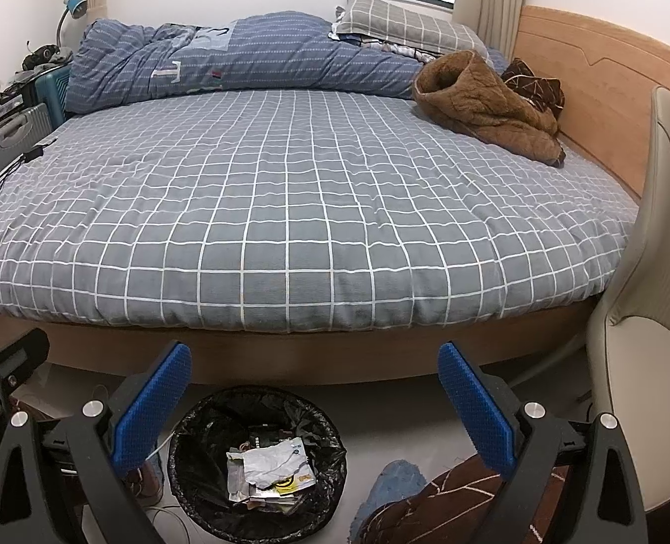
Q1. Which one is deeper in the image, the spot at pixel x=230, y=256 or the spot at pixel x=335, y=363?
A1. spot at pixel x=335, y=363

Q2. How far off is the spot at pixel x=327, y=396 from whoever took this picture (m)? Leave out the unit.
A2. 0.731

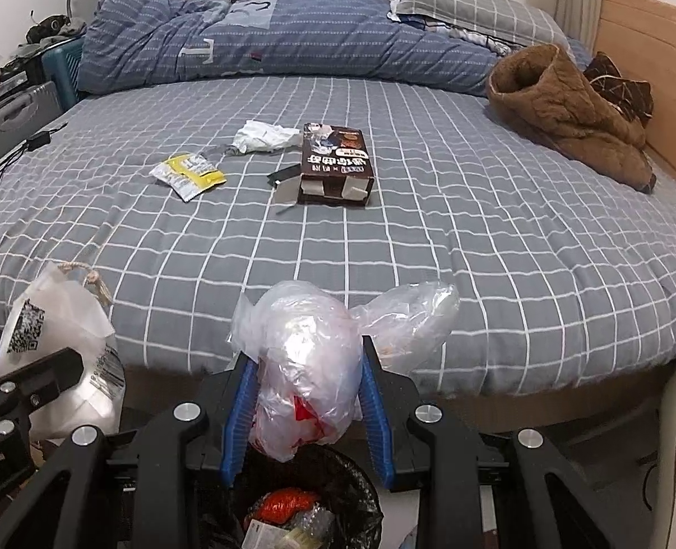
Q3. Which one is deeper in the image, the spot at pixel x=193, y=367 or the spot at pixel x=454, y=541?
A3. spot at pixel x=193, y=367

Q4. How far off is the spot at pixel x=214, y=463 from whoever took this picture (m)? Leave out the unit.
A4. 0.063

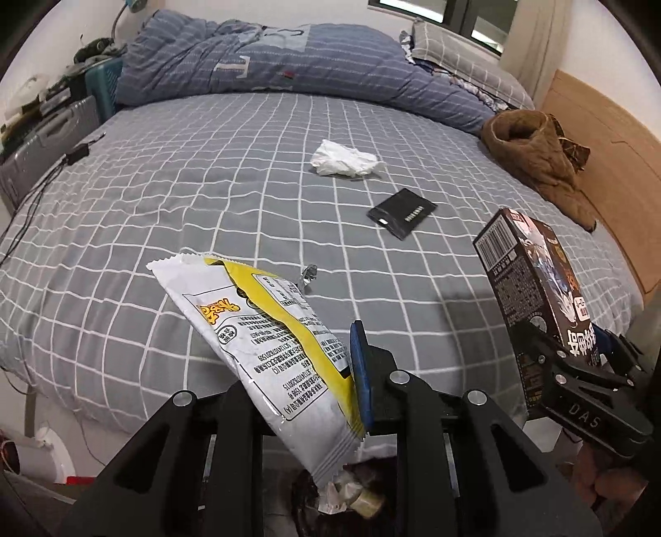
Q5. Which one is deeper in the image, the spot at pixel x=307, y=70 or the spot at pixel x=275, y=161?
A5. spot at pixel x=307, y=70

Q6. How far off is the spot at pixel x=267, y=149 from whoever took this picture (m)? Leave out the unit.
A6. 0.411

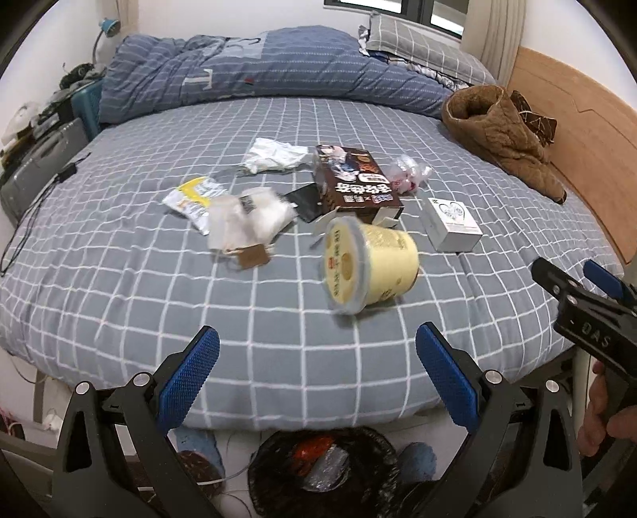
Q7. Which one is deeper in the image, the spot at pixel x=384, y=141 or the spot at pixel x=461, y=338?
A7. spot at pixel x=384, y=141

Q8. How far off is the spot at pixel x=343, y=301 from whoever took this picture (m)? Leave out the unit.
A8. 0.213

